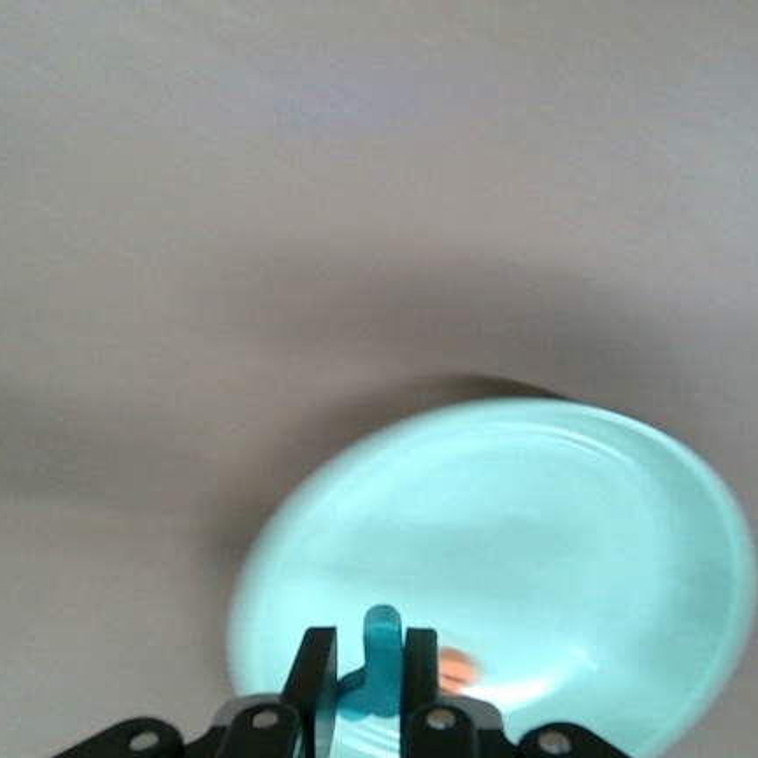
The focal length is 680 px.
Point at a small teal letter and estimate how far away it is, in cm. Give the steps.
Pixel: (378, 655)
Opposite edges: (370, 609), (370, 716)
Size in the image = 716 - 609 = 107 px
Physical size: about 2.3 cm
Distance = focal length * physical size / size in the image = 680 * 2.3 / 107 = 14.6 cm
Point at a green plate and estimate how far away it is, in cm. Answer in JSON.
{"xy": [606, 507], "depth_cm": 26.7}
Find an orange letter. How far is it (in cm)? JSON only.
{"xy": [457, 669], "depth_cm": 28.7}
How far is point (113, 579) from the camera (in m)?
0.26
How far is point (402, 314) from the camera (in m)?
0.23
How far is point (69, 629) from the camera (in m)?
0.26
